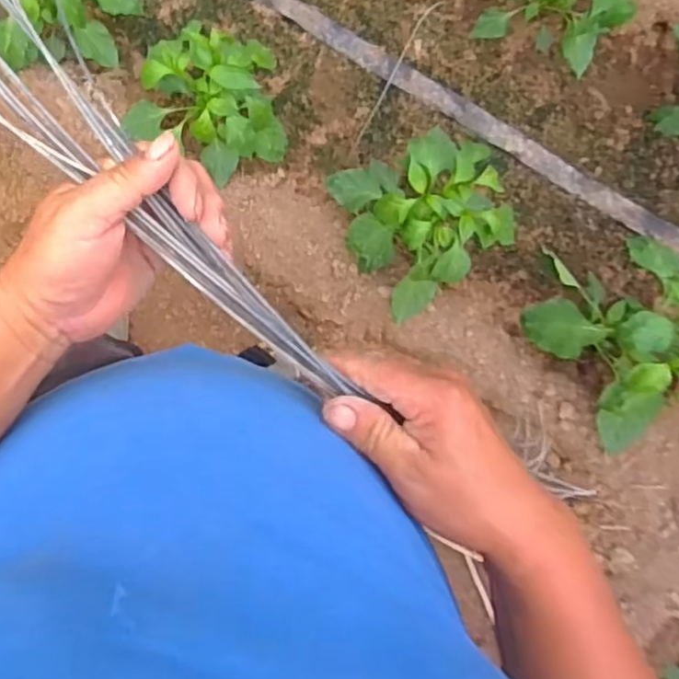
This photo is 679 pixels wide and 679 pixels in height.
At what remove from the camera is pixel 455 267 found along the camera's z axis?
1.181 metres

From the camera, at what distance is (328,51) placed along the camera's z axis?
4.626ft

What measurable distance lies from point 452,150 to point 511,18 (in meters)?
0.537

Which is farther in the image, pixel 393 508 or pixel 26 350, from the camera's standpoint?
pixel 393 508

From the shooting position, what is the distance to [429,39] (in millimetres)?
1429

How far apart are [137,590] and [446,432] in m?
0.197

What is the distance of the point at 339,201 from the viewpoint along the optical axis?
131.9 centimetres

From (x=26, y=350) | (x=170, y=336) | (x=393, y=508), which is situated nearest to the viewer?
(x=26, y=350)

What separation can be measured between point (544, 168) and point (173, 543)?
1389 mm

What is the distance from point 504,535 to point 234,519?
163mm

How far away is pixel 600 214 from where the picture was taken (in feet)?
4.951

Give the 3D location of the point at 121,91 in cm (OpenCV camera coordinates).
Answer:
(-47.2, -53.7, 130.4)

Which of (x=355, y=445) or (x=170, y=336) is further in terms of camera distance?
(x=170, y=336)

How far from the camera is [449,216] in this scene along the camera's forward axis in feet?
3.701

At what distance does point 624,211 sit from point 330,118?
2.244 ft

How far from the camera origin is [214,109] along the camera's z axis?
3.620ft

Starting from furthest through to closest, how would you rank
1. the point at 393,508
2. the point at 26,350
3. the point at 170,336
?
the point at 170,336
the point at 393,508
the point at 26,350

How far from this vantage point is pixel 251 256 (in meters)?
1.346

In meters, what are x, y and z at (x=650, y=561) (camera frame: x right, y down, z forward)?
(0.584, 0.389, 1.511)

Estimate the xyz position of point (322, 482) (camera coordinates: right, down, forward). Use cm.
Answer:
(-1.2, 6.7, 37.3)

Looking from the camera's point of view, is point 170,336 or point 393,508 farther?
point 170,336

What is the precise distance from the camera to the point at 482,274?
4.843 feet

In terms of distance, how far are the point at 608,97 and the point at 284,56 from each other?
74.1 centimetres
